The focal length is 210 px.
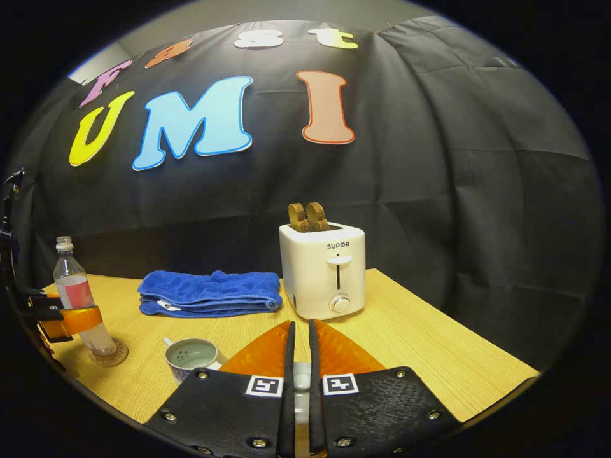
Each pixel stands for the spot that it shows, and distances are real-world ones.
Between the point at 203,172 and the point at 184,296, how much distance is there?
33.3 centimetres

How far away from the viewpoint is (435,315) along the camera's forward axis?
0.857ft

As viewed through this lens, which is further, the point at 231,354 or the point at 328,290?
the point at 328,290

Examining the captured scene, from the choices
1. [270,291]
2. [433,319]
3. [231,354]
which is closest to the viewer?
[231,354]

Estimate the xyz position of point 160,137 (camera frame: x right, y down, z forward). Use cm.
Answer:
(-39.8, -29.2, 40.3)

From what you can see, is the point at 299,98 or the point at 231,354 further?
the point at 299,98

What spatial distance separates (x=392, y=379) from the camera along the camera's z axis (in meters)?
0.054

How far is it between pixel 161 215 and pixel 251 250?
26.4 cm

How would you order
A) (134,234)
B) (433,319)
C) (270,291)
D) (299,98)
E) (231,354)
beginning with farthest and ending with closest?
(299,98) → (134,234) → (270,291) → (433,319) → (231,354)

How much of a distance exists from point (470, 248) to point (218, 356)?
564mm

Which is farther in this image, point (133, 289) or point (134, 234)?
point (134, 234)

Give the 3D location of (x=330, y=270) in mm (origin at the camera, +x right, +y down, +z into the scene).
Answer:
(37, 68, 290)

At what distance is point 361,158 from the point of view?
0.540 meters

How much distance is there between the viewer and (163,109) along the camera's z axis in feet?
1.292

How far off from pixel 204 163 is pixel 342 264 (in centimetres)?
42.3

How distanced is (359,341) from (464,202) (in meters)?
0.454

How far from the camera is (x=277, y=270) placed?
52.5 centimetres

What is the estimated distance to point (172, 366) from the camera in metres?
0.112

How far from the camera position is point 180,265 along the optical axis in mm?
465

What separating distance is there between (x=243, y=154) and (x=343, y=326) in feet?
1.564

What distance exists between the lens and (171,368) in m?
0.114

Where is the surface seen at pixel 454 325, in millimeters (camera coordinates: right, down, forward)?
(231, 165, 218)

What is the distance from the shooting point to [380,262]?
559 millimetres
